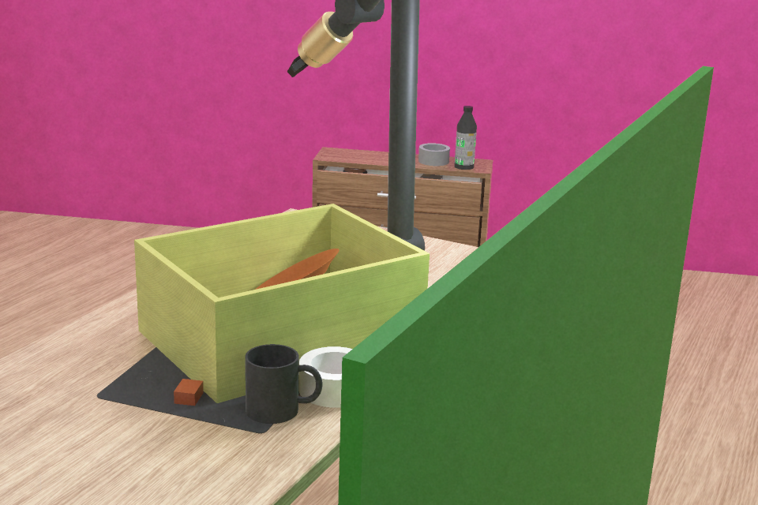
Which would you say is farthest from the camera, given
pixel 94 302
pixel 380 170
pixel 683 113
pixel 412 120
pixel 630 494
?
pixel 94 302

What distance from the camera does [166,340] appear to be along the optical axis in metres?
1.746

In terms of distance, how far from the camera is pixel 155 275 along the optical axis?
1.735 meters

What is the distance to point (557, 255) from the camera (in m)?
1.231

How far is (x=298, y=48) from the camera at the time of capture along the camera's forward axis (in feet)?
6.948

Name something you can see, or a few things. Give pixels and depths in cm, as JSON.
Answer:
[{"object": "block", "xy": [188, 392], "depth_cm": 160.7}]

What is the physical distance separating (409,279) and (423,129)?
2.656m

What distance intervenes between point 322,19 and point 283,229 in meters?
0.431

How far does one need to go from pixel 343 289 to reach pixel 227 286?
30.7 cm

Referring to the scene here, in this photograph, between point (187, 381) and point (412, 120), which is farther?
point (412, 120)

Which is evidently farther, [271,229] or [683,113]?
[271,229]

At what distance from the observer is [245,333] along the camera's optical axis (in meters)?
1.611

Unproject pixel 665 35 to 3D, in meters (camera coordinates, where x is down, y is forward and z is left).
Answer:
(-0.843, 4.093, -1.109)

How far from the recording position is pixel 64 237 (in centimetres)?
450.1

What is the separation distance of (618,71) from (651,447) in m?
2.293

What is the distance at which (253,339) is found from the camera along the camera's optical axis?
1.622m

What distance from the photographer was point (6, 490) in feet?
4.560

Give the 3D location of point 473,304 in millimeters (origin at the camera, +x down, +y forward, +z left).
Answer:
(49, 995, -89)
